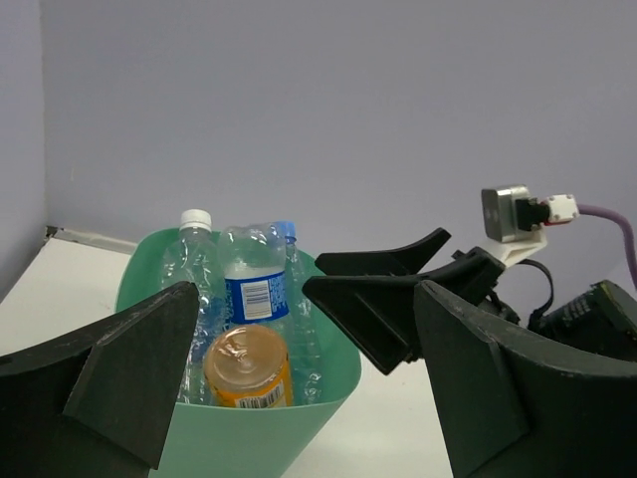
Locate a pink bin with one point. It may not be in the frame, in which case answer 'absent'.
absent

Quick sanity check: the spot at (603, 69) more than 13 in out from the camera? True or false?
true

